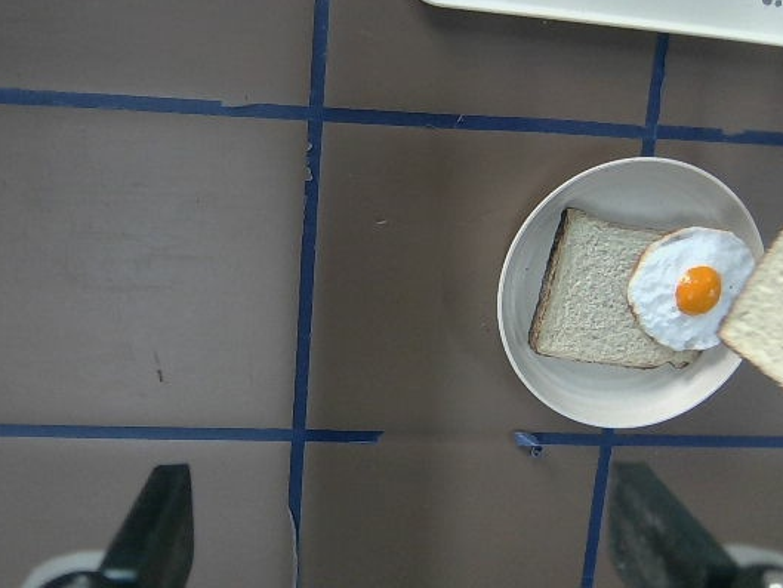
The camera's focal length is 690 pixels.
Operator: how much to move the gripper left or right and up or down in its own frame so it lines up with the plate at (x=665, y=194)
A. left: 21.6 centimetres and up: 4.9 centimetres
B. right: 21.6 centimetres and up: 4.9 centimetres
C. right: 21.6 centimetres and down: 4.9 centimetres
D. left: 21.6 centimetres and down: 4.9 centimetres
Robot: B
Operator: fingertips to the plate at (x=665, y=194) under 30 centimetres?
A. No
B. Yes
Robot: A
